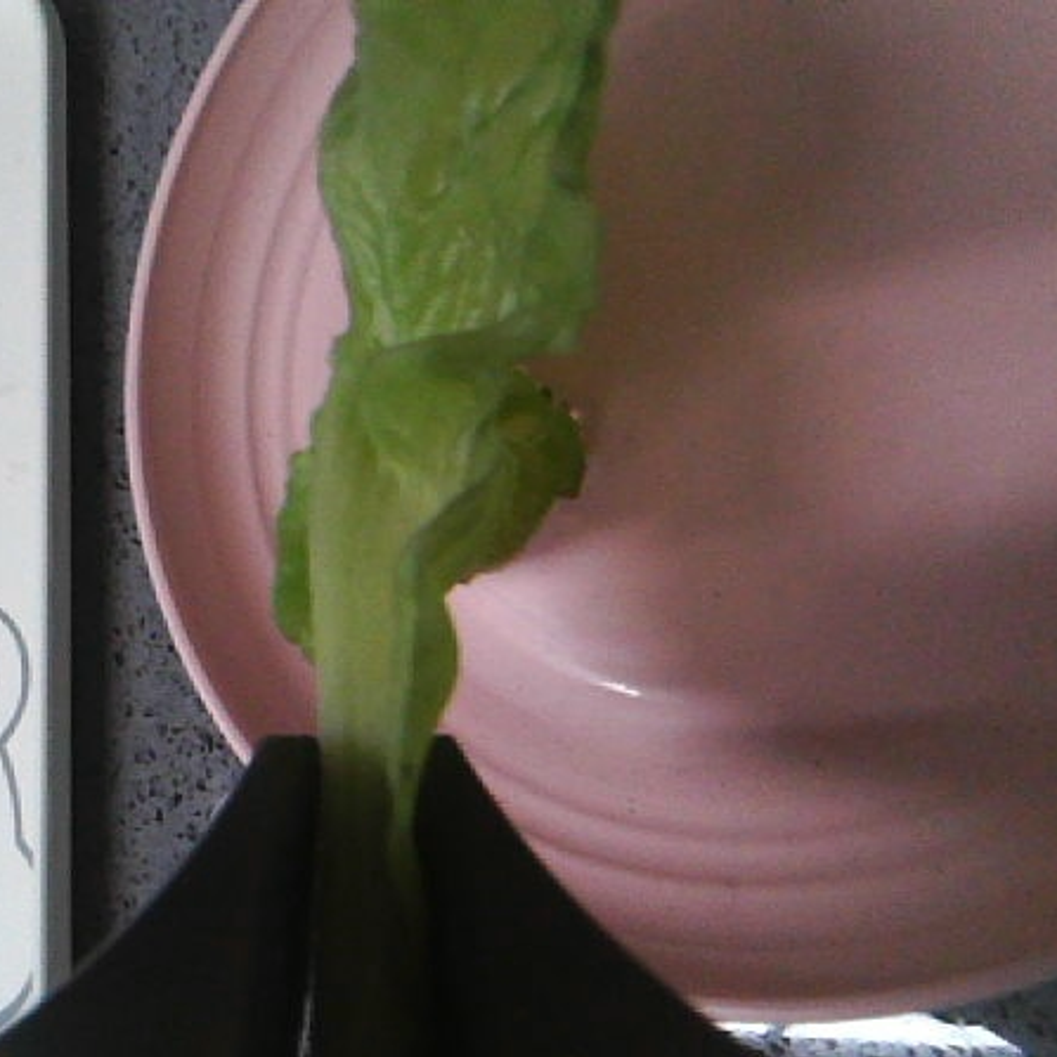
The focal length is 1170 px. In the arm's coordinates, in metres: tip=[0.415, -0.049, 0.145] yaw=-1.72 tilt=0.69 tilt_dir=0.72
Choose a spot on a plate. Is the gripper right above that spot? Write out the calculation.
Plate: pixel (783, 698)
Where the gripper would land: (602, 750)
Error right in the picture ≈ 0.027 m
Error up in the picture ≈ 0.010 m
Picture right, in the arm's axes = (cos(yaw), sin(yaw)) = (cos(-1.72), sin(-1.72)) = (-0.149, -0.989)
Picture up, in the arm's axes = (-sin(yaw), cos(yaw)) = (0.989, -0.149)
Move = error right * picture right + error up * picture up = 0.027 * (-0.149, -0.989) + 0.010 * (0.989, -0.149) = (0.006, -0.028) m
New position = tip + move = (0.415, -0.049) + (0.006, -0.028) = (0.421, -0.077) m
Length of the move = sqrt(0.006^2 + (-0.028)^2) = 0.029 m
Lined up (within 0.02 m)? 0.029 >= 0.02, so no
